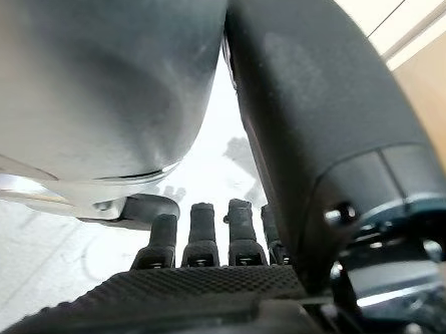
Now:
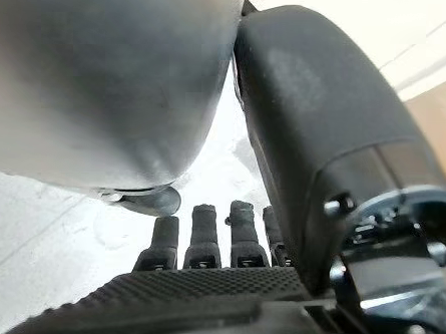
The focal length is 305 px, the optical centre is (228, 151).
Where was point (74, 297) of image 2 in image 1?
hidden
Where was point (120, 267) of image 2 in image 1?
hidden
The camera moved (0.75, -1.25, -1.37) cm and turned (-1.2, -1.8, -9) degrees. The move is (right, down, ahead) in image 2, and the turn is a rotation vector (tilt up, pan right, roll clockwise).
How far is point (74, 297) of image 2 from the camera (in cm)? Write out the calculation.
In image 1: hidden, so can't triangulate
Estimated depth ≈ 62.4 cm
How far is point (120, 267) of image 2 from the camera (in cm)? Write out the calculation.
In image 1: hidden, so can't triangulate
Estimated depth ≈ 64.8 cm
